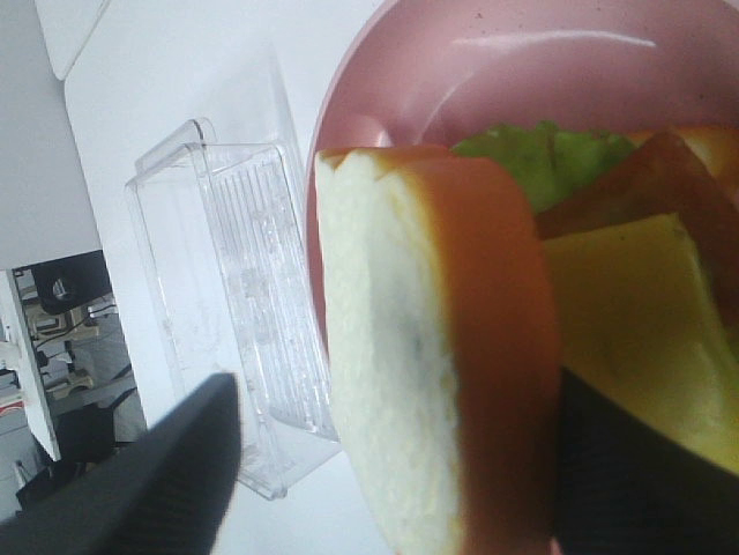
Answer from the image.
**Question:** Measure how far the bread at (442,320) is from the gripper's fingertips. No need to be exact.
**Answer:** 4 cm

